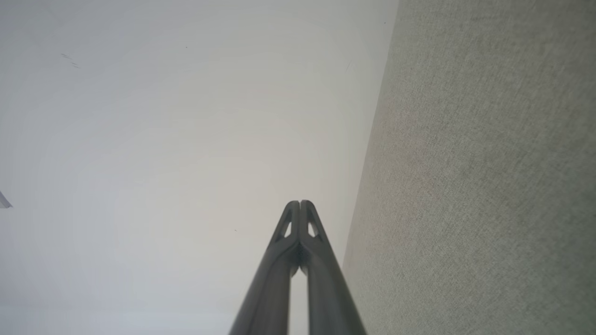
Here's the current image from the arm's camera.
From the viewpoint, pixel [358, 273] is farther than pixel [526, 307] by approximately 0.289 metres.
Pixel [192, 222] sits 0.688 metres from the camera.
The distance from pixel [136, 272] to pixel [67, 287] is 0.242 metres.
Along the optical axis, pixel [67, 287] is offset behind pixel [428, 171] by 0.554 metres.
From the lens, pixel [136, 272] is about 0.779 metres away.
The range from the camera to pixel [253, 64] is 0.501 metres.
Measured point to point, pixel [192, 222] and pixel [253, 64] are 0.483 metres apart.
